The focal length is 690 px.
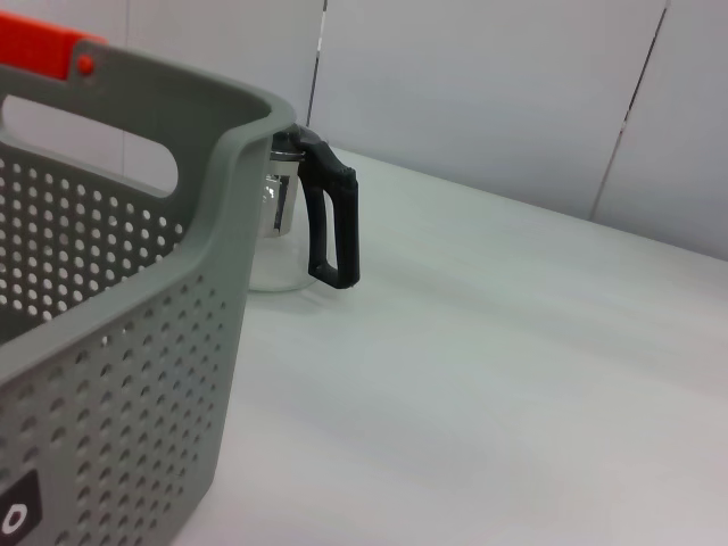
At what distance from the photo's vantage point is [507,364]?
50.7 centimetres

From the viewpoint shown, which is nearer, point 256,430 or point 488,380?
point 256,430

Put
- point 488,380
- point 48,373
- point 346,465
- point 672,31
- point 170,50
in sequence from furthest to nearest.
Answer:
point 672,31 → point 170,50 → point 488,380 → point 346,465 → point 48,373

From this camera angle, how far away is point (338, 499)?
0.356m

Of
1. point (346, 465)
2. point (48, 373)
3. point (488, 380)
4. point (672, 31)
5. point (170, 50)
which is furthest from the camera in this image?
point (672, 31)

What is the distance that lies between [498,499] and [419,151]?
1.904 ft

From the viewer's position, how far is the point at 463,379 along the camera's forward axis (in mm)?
478

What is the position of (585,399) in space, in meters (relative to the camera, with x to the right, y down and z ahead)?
(0.158, 0.086, 0.484)

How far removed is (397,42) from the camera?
838mm

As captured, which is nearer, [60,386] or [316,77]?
[60,386]

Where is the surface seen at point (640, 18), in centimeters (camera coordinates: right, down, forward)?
(30.5, -27.8, 75.2)

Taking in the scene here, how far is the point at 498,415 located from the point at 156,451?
25.3cm

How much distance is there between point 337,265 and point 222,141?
331 millimetres

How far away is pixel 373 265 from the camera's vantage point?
61.2 cm

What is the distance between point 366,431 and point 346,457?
2.8 centimetres

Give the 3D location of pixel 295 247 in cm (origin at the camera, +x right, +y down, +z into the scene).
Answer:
(-5.2, -2.5, 58.6)

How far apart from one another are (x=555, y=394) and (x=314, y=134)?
0.257 meters

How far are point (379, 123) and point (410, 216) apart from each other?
0.201 m

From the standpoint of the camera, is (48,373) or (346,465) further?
(346,465)

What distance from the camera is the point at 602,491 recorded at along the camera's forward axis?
402mm

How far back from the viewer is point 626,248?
772 mm

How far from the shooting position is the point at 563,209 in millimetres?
860

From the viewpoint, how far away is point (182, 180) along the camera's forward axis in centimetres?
32.7
